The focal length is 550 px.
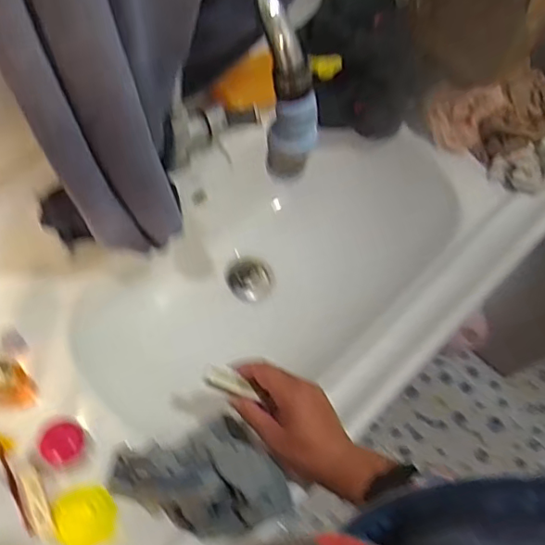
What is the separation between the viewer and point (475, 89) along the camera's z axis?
75.3 cm

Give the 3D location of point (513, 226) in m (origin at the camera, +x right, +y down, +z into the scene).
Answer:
(0.306, -0.058, 0.737)

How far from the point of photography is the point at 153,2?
397 mm

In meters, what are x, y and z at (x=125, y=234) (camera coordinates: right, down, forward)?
(-0.156, -0.040, 0.569)

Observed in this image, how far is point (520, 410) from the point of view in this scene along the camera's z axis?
1443 millimetres

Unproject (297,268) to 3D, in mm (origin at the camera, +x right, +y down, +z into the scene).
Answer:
(34, -5, 812)

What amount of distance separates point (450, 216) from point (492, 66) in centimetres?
19.1

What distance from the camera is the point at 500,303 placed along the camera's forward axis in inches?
59.33

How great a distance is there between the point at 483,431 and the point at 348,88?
996 millimetres

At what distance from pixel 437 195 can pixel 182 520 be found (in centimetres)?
51.1

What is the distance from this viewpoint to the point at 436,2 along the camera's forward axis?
0.75m

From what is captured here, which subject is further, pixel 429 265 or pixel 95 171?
pixel 429 265

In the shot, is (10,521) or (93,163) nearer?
(93,163)

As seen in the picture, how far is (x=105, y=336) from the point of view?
0.65 m

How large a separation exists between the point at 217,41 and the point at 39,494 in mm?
492

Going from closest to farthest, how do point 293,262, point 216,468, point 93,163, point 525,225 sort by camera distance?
point 93,163, point 216,468, point 525,225, point 293,262

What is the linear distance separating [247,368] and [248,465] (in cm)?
9.4

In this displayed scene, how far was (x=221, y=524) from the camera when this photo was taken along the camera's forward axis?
530mm

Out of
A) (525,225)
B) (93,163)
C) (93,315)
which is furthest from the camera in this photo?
(525,225)

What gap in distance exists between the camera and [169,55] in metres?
0.45

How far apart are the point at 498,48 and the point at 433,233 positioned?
9.19 inches

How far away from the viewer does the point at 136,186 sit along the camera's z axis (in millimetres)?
505

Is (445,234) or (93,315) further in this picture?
(445,234)
